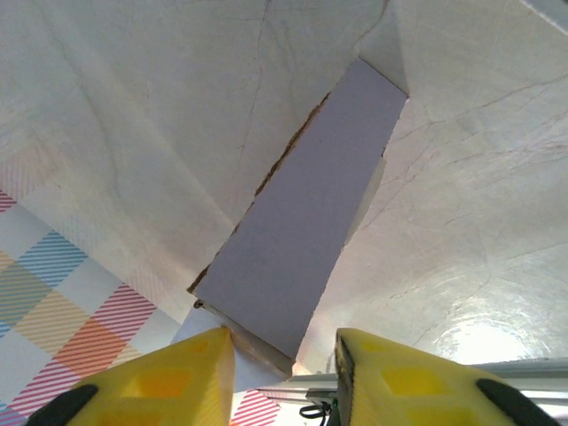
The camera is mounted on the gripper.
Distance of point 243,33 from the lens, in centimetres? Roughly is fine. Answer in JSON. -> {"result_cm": 18}
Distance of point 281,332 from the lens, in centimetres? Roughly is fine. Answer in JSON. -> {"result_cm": 9}
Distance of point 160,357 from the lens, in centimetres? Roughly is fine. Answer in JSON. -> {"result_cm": 7}
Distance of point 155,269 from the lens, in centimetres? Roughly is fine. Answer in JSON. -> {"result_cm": 51}
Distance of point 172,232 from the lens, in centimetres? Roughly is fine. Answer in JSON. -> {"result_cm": 39}
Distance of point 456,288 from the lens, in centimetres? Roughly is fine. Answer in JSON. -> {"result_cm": 23}
